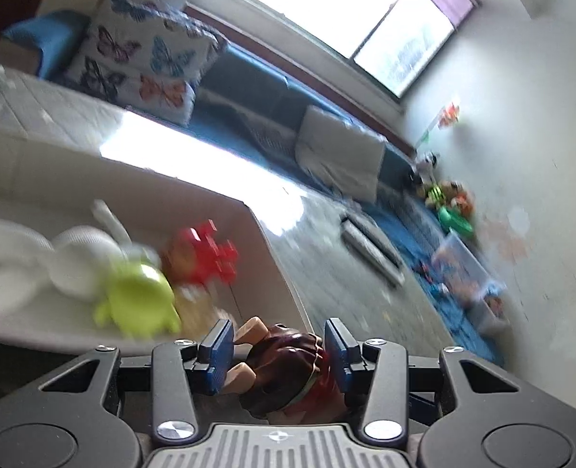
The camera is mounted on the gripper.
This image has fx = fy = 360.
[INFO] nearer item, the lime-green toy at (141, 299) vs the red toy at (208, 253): The lime-green toy
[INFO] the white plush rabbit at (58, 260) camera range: 0.21 metres
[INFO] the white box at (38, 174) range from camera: 0.26 metres
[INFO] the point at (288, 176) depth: 1.78 metres
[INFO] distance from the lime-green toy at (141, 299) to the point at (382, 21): 3.06 metres
